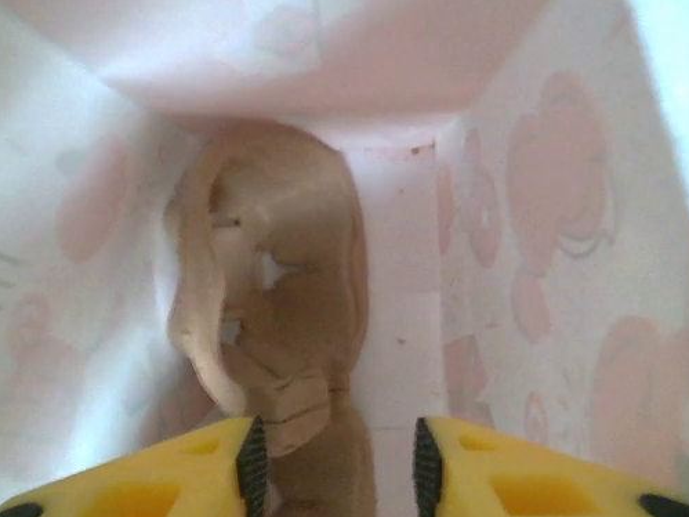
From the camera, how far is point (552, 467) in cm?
7.2

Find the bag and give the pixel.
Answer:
(551, 187)

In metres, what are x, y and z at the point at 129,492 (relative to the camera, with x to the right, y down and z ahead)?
(-0.028, 0.031, 0.071)

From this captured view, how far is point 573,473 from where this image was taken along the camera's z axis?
71 millimetres

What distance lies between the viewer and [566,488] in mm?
71

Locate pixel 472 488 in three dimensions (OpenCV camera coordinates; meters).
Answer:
(0.016, 0.028, 0.068)

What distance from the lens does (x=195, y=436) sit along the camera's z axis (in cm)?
8.3

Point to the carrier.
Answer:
(274,311)

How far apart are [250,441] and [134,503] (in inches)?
0.80

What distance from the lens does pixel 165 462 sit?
0.074 m

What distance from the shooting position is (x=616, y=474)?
7.0 centimetres

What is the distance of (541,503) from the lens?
7.3 cm

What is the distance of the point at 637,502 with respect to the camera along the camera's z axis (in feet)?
0.210
